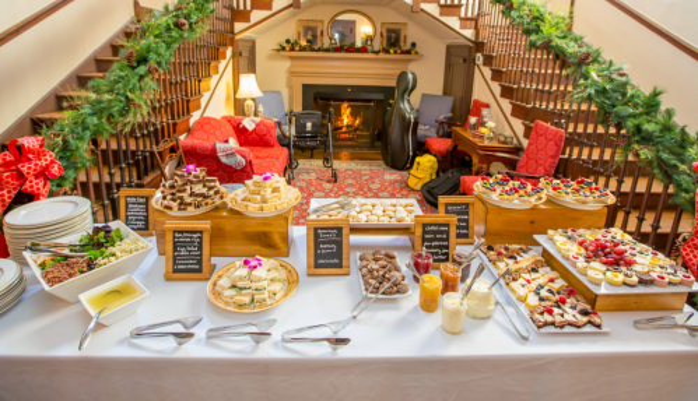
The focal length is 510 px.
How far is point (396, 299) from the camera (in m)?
1.78
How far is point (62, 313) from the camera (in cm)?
165.8
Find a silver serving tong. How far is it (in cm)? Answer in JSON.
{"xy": [175, 336], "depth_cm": 151.7}
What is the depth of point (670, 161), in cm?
235.6
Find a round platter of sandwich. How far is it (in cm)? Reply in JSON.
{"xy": [252, 284], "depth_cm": 168.1}
